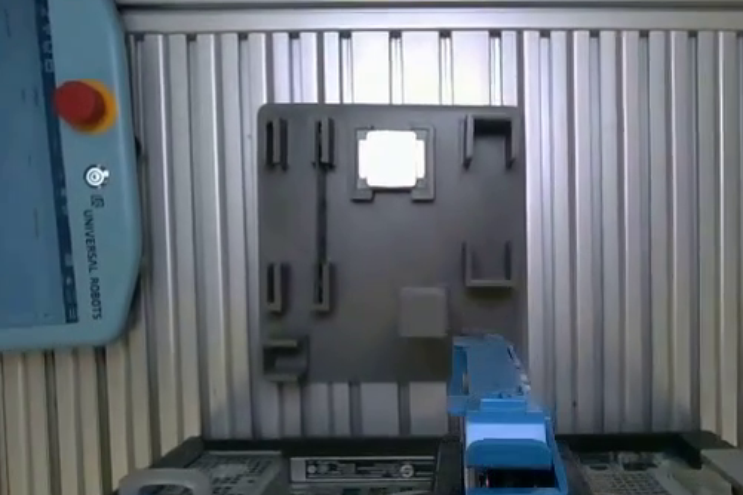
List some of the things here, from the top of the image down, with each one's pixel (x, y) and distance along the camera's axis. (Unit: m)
- dark gray plastic tray: [387, 234]; 0.457 m
- gray square block: [423, 311]; 0.326 m

